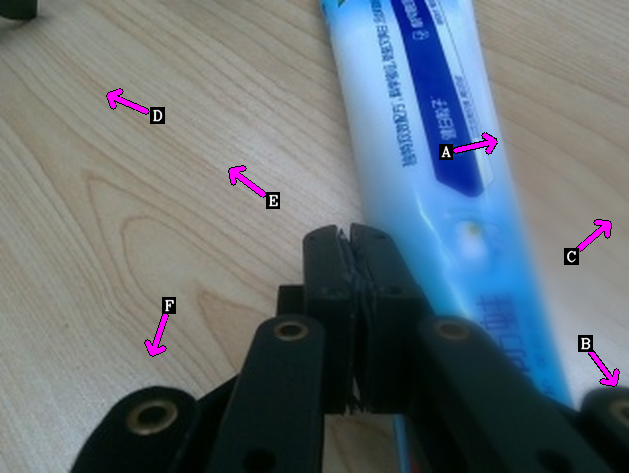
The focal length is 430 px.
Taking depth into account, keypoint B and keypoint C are 4.5 centimetres apart.
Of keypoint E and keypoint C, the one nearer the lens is keypoint C.
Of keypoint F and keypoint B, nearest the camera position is keypoint B.
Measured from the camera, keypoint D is 18.1 centimetres away.
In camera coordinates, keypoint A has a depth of 11.5 centimetres.
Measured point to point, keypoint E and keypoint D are 7.3 centimetres apart.
